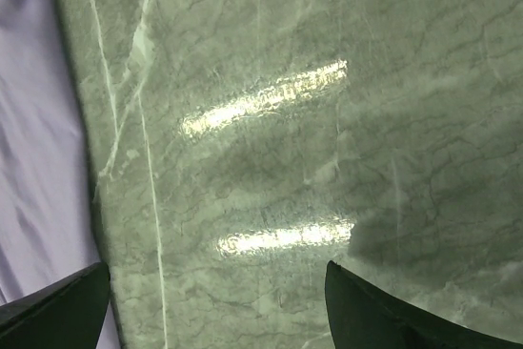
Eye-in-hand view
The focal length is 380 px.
- What's the approach distance from the fingertips to the purple fabric at <2, 174>? Reply in plain English.
- 12.1cm in the pointing direction.
- How much do the fingers need to go left or right to get in line with the purple fabric at <2, 174>? Reply in plain English.
- Maybe 16.3cm to the left.
